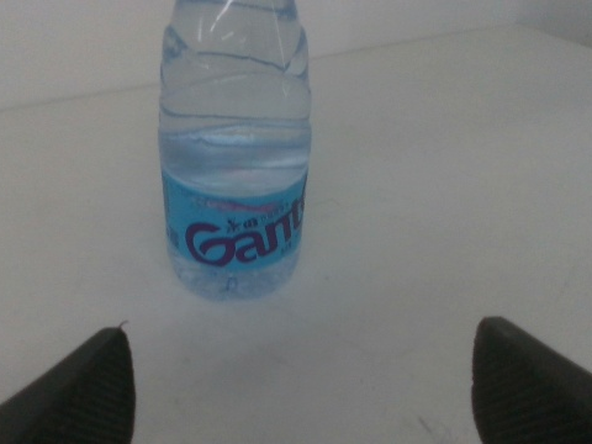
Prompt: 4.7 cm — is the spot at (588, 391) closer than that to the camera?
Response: no

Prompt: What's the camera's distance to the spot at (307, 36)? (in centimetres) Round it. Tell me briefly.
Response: 52 cm from the camera.

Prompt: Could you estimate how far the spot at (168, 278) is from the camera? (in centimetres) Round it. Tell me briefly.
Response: Estimated at 27 cm.

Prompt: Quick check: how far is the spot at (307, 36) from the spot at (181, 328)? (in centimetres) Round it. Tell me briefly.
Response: About 36 cm.

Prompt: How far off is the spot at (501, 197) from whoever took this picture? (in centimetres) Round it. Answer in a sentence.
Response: Its depth is about 35 cm.

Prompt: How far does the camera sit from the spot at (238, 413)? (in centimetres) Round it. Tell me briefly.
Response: Roughly 21 cm.

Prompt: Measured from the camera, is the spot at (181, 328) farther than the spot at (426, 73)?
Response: no

